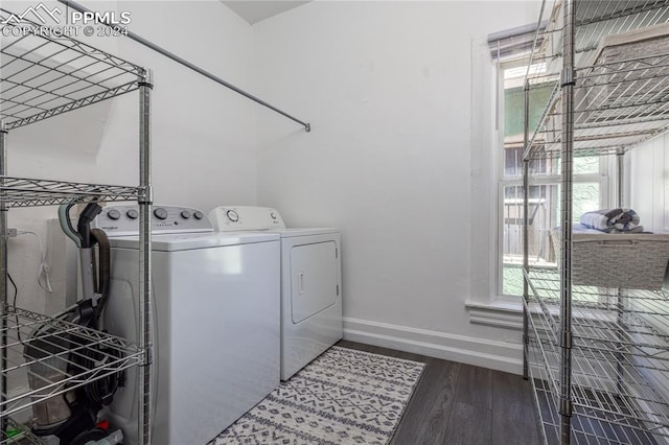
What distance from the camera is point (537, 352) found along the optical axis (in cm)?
166

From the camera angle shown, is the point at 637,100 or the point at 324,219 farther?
the point at 324,219

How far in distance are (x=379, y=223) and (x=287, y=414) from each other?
121 centimetres

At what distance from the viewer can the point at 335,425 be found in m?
1.32

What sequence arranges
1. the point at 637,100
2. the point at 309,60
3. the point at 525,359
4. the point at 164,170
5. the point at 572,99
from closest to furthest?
1. the point at 572,99
2. the point at 637,100
3. the point at 525,359
4. the point at 164,170
5. the point at 309,60

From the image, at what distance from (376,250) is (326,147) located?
82cm

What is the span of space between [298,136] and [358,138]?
50 centimetres

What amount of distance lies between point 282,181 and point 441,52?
1383 mm

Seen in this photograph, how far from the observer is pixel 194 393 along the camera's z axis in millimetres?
1183

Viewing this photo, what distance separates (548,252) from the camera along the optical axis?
1.79m

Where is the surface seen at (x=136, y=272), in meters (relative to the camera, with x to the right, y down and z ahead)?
(-0.75, 0.19, 1.19)

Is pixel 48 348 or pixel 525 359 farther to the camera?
pixel 525 359

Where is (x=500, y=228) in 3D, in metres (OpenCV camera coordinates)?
(0.97, 0.03, 1.86)

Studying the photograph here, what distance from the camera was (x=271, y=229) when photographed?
2125mm

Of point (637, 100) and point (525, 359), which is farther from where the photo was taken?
point (525, 359)

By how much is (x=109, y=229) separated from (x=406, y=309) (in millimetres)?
1657

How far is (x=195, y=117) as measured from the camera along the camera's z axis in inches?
84.5

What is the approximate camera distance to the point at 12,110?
129cm

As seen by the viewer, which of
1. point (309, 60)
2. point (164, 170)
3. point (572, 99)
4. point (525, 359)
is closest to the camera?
point (572, 99)

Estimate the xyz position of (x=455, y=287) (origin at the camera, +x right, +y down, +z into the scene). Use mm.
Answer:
(721, 390, 1883)

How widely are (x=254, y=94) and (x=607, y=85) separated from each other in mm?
2314

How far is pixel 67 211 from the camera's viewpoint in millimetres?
1095

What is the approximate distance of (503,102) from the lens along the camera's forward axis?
6.11 ft
